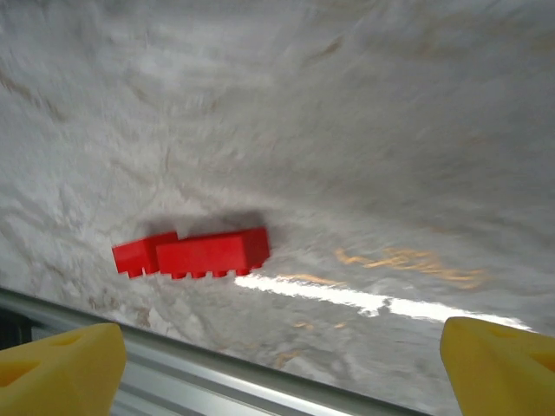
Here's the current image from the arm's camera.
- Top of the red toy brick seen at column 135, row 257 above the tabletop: 0.031 m
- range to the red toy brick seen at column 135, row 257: 0.220 m
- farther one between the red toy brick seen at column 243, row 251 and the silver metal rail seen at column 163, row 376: The silver metal rail
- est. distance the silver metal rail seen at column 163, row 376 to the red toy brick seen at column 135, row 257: 0.112 m
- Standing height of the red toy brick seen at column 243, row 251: 0.032 m
